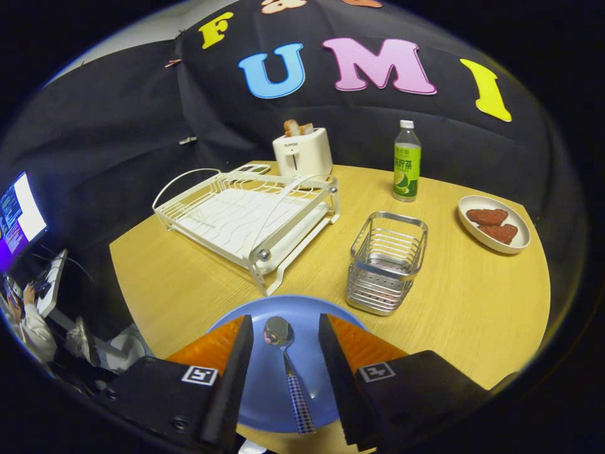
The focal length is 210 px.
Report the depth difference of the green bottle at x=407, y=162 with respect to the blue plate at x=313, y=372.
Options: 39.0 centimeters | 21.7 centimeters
21.7 centimeters
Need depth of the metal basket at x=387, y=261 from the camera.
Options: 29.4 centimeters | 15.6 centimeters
29.4 centimeters
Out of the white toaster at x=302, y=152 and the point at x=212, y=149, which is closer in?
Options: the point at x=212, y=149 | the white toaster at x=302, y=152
the white toaster at x=302, y=152
